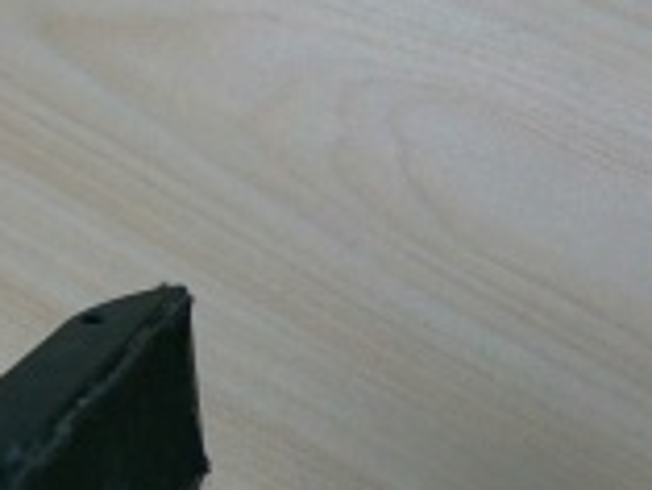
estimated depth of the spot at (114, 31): 8.6 in
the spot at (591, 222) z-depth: 7.0 in
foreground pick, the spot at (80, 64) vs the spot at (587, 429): the spot at (587, 429)
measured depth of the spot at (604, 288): 6.8 in
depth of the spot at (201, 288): 7.5 in
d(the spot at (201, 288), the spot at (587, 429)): 3.3 in
